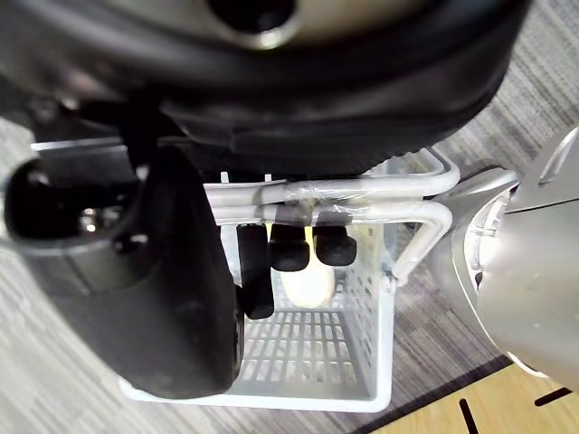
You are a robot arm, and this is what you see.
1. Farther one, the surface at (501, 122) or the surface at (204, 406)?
surface at (204, 406)
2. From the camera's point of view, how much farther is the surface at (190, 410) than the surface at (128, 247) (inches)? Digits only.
31
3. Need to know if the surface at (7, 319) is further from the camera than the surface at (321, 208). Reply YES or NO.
YES
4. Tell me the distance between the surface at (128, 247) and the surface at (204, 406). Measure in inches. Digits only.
40
